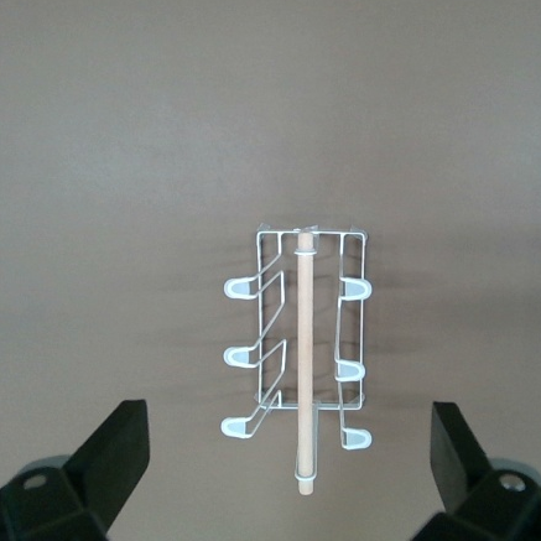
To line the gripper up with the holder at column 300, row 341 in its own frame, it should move 0.8cm to the left and 4.4cm down.
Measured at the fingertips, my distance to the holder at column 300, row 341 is 27.1cm.
